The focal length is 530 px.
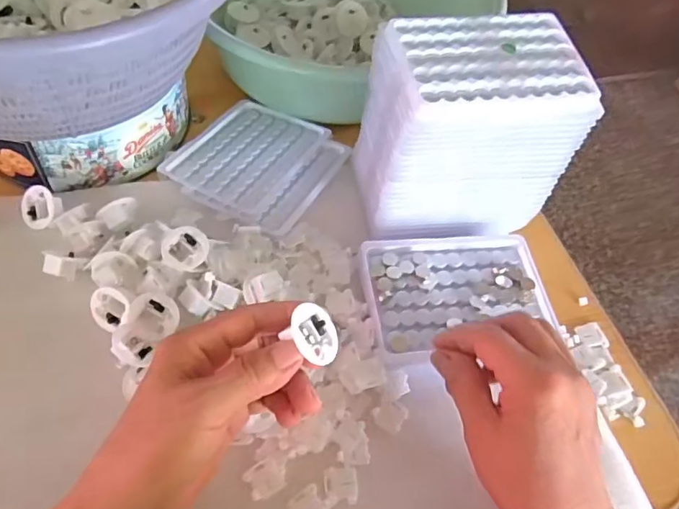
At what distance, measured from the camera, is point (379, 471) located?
1.084 feet

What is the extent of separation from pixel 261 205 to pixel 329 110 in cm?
11.9

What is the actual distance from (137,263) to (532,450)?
10.86 inches

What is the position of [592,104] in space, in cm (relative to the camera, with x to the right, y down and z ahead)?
(16.1, -9.5, 35.3)

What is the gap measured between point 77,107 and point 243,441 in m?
0.234

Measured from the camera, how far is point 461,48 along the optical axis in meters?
0.354

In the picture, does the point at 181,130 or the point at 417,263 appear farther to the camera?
the point at 181,130

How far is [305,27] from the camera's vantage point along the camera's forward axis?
0.562 meters

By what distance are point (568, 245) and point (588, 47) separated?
4.761 feet

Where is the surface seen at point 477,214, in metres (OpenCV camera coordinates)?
(0.106, -0.030, 0.421)

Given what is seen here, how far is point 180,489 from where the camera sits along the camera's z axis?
0.816ft

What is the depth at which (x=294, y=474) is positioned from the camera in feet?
1.051

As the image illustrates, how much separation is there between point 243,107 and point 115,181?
0.143m

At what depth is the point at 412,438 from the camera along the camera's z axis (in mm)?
343

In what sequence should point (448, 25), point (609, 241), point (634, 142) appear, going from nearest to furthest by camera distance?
point (448, 25) < point (609, 241) < point (634, 142)

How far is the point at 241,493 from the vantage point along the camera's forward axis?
0.311m

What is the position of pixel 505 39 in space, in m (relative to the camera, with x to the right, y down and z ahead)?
(0.109, -0.143, 0.364)

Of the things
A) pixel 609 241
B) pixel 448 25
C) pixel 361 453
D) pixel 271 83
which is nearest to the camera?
pixel 361 453

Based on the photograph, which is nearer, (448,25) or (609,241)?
(448,25)

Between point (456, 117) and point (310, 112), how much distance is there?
184 millimetres

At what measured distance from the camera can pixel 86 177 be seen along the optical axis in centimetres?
42.0

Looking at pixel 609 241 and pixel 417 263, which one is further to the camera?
pixel 609 241

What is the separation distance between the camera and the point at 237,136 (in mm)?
471
